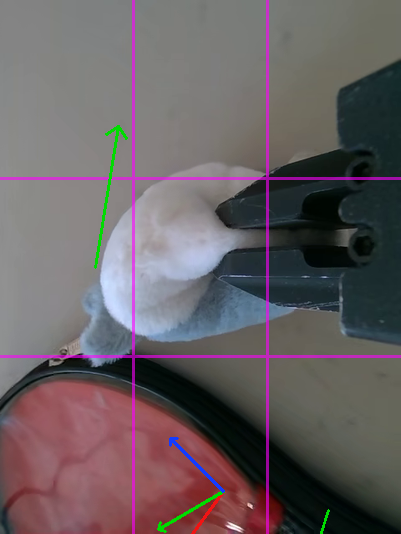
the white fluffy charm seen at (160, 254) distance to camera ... 112 millimetres
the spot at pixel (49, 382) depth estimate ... 182 millimetres
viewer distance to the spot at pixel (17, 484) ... 203 millimetres
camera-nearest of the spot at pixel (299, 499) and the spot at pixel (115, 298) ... The spot at pixel (115, 298)
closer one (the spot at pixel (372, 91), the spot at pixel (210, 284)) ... The spot at pixel (372, 91)
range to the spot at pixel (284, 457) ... 159 millimetres
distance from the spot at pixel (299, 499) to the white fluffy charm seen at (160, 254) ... 129 millimetres
